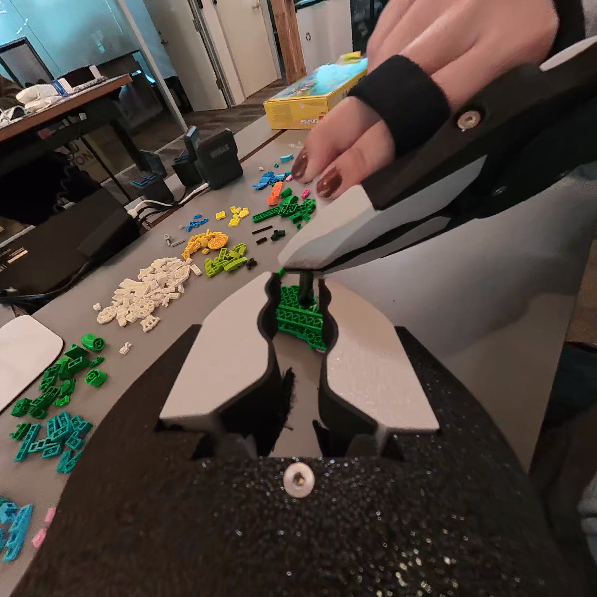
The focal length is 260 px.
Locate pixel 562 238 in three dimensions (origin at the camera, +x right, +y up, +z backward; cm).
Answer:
(25.5, 5.8, -25.6)

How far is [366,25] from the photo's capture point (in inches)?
150.05

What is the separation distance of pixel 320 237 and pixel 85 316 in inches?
15.68

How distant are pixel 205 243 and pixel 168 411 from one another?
0.36m

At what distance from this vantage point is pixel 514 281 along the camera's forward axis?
239mm

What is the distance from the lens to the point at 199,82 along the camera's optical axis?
4.00 m

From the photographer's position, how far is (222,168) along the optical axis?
500 mm

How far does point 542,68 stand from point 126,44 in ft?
14.80

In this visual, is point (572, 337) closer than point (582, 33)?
No

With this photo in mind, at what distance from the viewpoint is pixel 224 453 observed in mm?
56

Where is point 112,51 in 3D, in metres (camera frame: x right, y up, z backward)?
(-2.077, 2.752, -2.870)

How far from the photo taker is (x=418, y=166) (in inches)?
3.54

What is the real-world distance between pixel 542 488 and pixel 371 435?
0.18 meters

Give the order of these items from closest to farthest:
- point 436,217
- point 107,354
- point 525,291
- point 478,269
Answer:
point 436,217 < point 525,291 < point 478,269 < point 107,354

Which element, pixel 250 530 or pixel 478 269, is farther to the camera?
pixel 478 269

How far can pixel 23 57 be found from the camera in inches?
66.35

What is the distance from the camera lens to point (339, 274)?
298 millimetres
